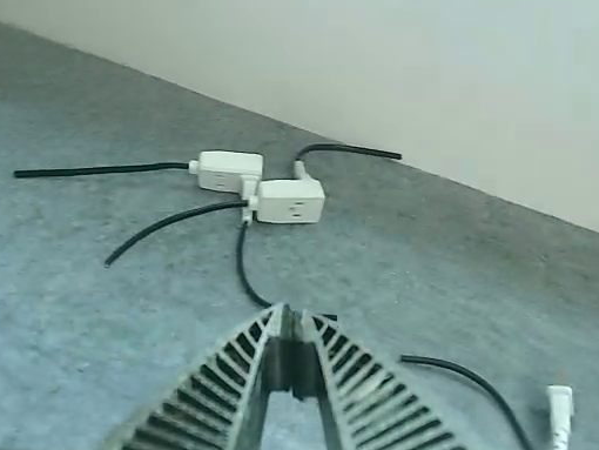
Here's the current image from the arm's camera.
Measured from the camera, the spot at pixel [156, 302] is 37.0 cm away.
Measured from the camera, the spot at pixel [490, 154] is 52.4 cm away.
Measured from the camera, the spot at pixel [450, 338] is 37.9 cm away.
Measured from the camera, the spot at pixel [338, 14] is 50.7 cm away.
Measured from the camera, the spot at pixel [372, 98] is 54.4 cm away.
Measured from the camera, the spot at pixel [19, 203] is 43.2 cm away.
